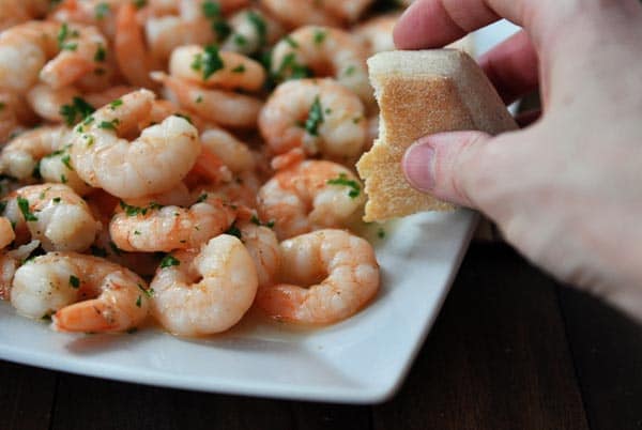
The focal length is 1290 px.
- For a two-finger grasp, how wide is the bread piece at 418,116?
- around 0.048 meters
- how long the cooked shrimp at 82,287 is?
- around 0.042 meters
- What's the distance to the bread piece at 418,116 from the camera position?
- around 0.412 meters
